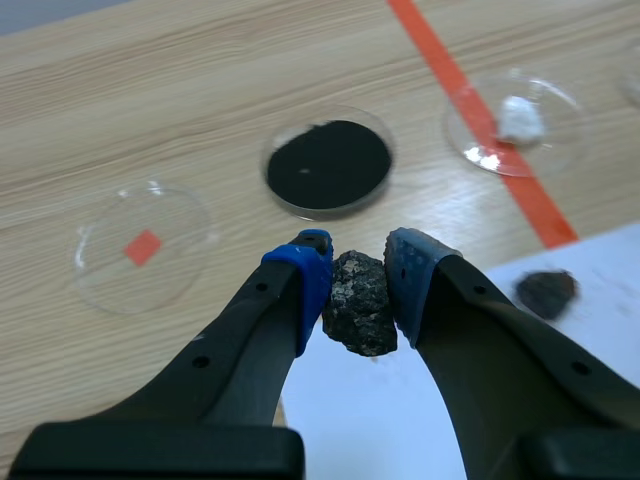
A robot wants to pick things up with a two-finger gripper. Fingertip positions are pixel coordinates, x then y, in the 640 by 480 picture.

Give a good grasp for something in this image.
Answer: [[479, 115], [558, 137]]

